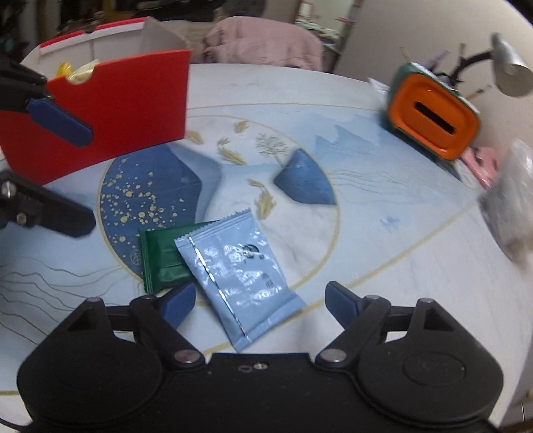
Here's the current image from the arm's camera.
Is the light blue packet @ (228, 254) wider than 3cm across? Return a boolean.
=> true
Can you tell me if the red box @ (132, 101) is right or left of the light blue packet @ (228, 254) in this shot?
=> left
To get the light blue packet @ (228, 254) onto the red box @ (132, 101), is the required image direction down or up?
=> up
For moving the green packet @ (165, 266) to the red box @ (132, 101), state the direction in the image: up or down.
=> up
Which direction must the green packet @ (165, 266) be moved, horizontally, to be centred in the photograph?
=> right
